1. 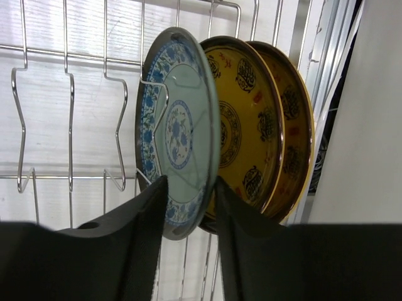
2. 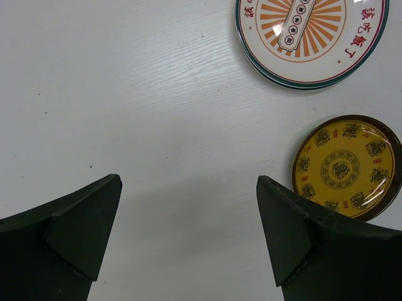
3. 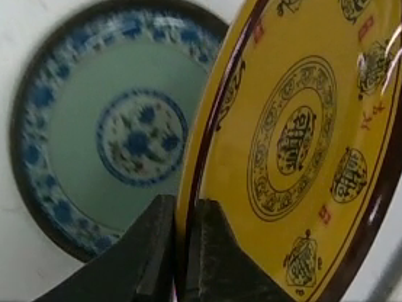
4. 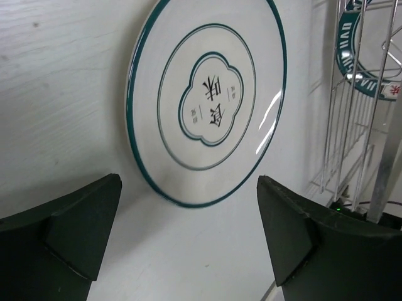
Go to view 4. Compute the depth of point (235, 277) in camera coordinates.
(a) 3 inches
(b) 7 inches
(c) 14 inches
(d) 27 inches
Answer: (c)
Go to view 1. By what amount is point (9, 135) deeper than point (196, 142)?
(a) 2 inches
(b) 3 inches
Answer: (b)
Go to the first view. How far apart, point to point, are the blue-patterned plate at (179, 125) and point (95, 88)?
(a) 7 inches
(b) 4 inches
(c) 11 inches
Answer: (b)
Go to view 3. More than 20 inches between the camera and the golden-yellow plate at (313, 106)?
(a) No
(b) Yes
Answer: (a)
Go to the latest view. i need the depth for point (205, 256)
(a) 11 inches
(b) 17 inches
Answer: (a)
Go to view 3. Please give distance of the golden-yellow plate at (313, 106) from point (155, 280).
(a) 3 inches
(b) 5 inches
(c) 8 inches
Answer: (b)
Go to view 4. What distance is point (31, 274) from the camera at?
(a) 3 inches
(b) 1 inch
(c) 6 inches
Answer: (a)
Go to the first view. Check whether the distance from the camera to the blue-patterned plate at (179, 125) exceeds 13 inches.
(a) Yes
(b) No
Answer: (b)
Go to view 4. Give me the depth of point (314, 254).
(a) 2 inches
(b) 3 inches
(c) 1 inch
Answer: (b)
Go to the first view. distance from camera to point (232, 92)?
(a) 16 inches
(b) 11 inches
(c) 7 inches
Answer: (c)
